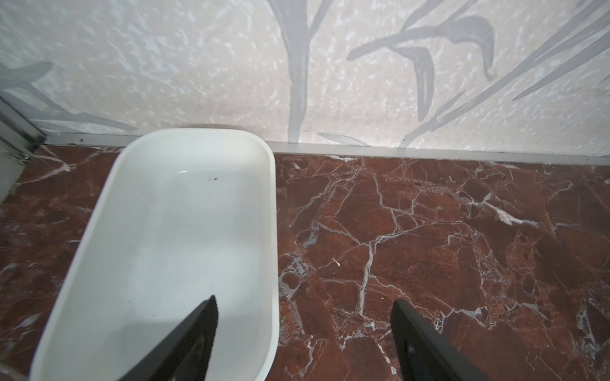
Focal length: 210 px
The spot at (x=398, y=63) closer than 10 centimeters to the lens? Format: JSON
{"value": false}
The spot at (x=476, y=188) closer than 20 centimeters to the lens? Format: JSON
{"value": false}
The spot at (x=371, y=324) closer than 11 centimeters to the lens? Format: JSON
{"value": false}
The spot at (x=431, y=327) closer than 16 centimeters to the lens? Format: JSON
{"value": true}
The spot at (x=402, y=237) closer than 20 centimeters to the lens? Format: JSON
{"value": false}
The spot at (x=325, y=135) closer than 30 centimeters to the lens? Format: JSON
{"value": false}
